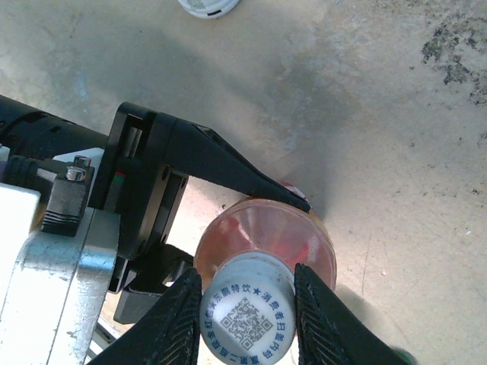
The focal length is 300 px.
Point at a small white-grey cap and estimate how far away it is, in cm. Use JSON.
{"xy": [248, 325], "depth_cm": 8.6}
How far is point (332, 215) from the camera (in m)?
0.26
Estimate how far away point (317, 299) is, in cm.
7.0
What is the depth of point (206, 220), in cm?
28.4
